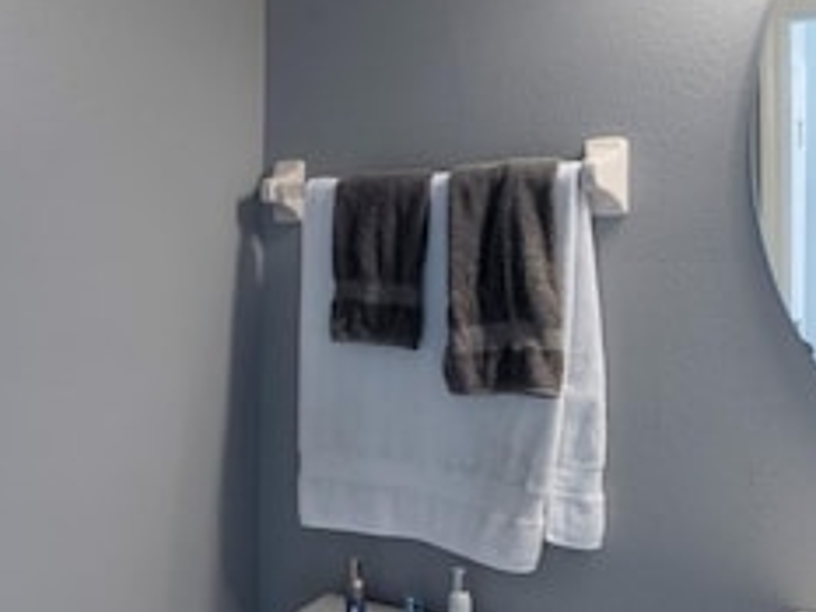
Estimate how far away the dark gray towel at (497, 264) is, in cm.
141.3
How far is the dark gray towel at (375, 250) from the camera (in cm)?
153.1
